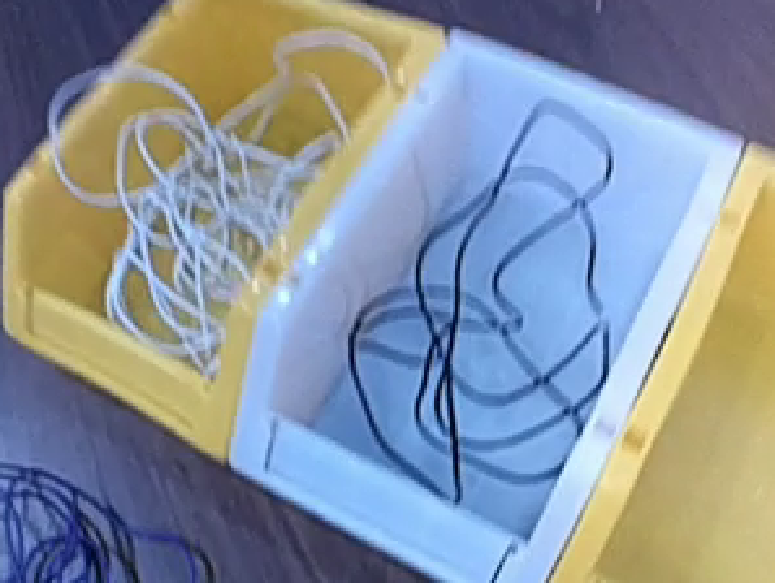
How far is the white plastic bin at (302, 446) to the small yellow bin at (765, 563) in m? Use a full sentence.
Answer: The 3D distance between the white plastic bin at (302, 446) and the small yellow bin at (765, 563) comes to 0.182 meters.
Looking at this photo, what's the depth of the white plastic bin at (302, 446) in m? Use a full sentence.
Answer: Relative to the camera, the white plastic bin at (302, 446) sits at a depth of 0.303 meters.
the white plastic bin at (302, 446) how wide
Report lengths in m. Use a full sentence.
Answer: From the image, the width of the white plastic bin at (302, 446) is estimated at 0.119 meters.
